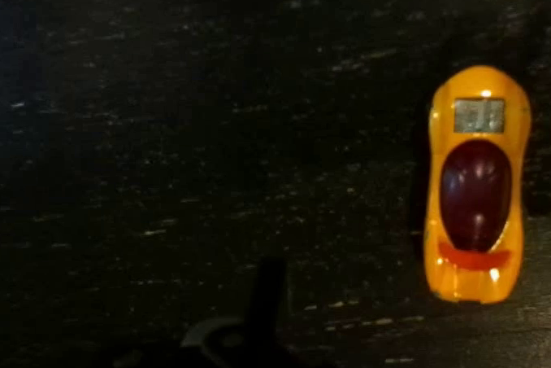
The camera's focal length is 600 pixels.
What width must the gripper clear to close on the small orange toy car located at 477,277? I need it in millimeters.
28 mm
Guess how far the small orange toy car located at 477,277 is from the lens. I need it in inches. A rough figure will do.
7 in
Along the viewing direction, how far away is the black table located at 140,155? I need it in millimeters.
209 mm
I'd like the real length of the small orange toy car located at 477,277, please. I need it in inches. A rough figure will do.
3 in
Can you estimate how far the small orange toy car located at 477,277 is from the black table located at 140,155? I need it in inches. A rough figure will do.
5 in
